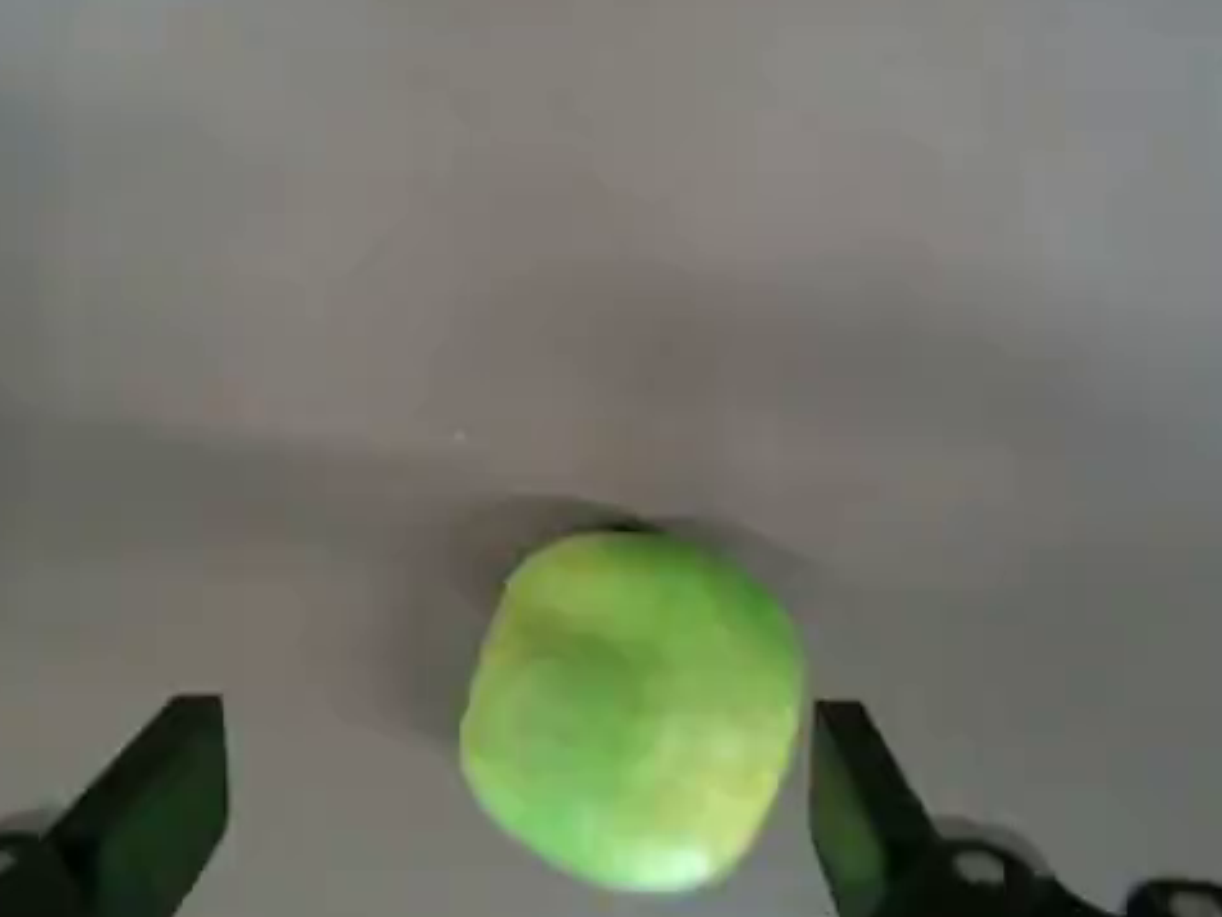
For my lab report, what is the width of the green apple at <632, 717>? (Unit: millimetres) 70
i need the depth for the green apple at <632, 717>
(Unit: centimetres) 20.4
